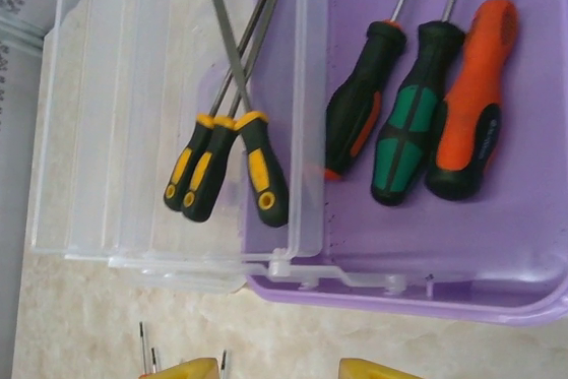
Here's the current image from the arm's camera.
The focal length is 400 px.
If a plan requires the green-and-black screwdriver located at x=411, y=120 to be left of the gripper in the camera view, is that requirement met?
[A] no
[B] yes
Answer:
[A] no
Which direction, as seen by the camera, would carry the orange-red screwdriver located at x=476, y=101 toward the black-and-orange screwdriver located at x=362, y=97 rather than away from it: left or right?
[A] left
[B] right
Answer:
[A] left
In the camera image, which side of the green-and-black screwdriver located at x=411, y=120, left or right, is the one nearer the gripper?
[A] right
[B] left
Answer:
[B] left
If the arm picks up the black-and-orange screwdriver located at x=362, y=97 and sets it down on the orange-red screwdriver located at x=476, y=101, is its sideways motion in the image leftward?
[A] no
[B] yes
Answer:
[A] no
